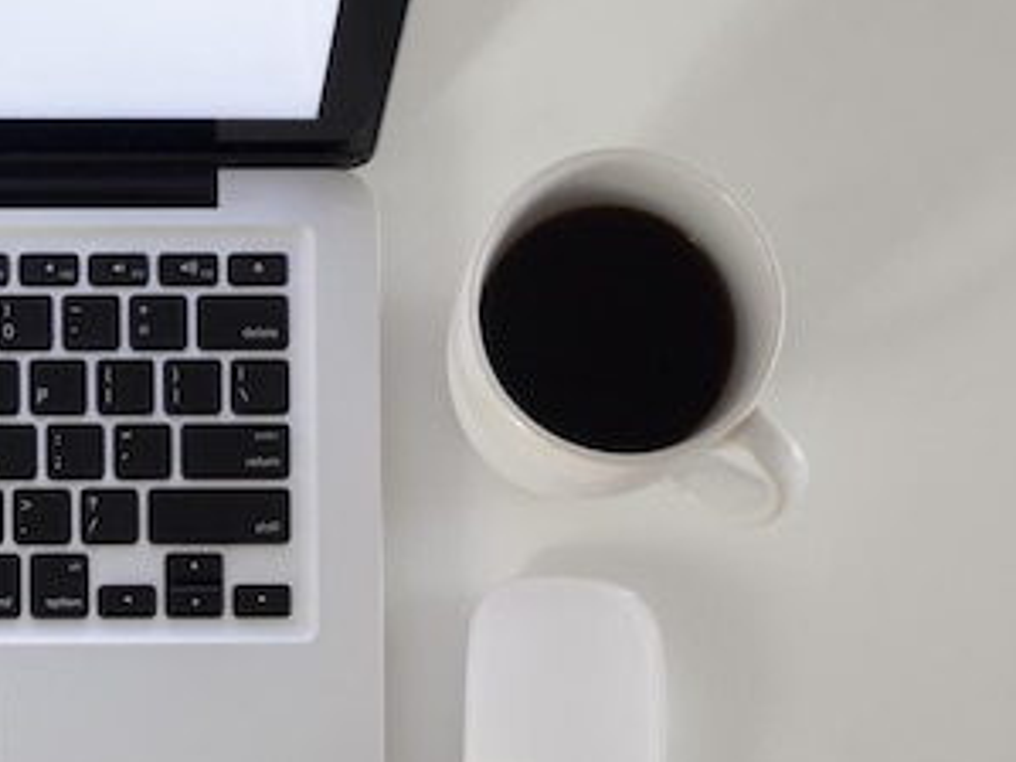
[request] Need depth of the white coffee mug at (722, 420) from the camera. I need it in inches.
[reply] 33.9 inches
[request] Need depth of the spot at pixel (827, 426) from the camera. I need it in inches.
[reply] 37.4 inches
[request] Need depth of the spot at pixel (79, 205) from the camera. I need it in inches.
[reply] 36.4 inches
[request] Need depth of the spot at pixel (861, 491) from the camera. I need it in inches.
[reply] 37.3 inches
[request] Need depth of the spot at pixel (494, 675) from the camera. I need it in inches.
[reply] 36.5 inches
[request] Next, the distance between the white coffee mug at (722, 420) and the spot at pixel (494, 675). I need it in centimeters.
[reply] 11.1 centimeters
